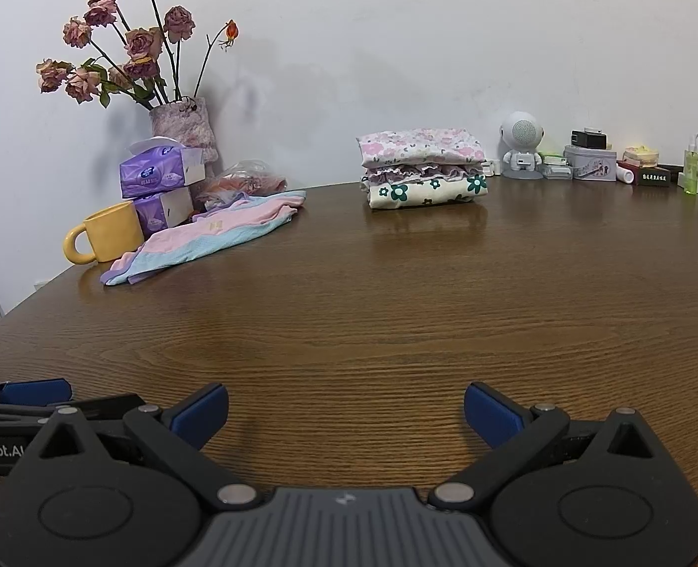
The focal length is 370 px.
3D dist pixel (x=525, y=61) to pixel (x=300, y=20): 471 millimetres
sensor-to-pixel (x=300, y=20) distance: 628 millimetres
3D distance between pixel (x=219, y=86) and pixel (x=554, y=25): 740 millimetres
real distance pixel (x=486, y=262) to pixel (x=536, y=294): 70 millimetres
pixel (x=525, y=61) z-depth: 601 millimetres
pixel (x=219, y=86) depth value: 707 millimetres
